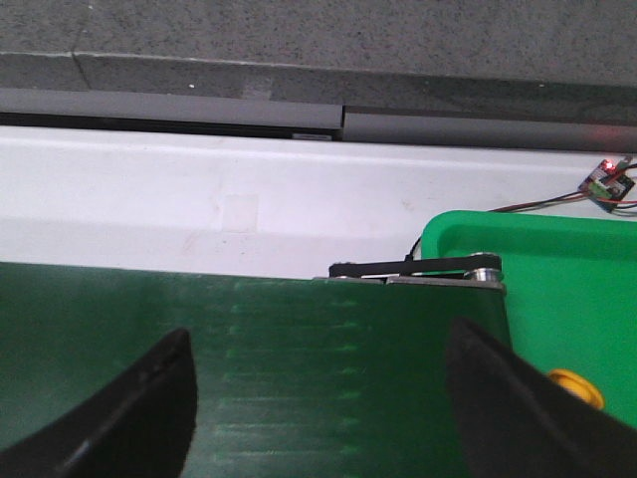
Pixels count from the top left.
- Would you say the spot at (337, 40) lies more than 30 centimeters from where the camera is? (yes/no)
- Yes.
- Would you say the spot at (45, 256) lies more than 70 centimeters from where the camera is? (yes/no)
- No.
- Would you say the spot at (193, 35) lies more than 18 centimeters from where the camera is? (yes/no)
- Yes.
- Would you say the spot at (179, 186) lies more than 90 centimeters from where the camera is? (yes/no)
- No.
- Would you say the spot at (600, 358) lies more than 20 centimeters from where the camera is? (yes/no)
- Yes.
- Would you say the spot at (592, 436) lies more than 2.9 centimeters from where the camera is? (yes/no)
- Yes.
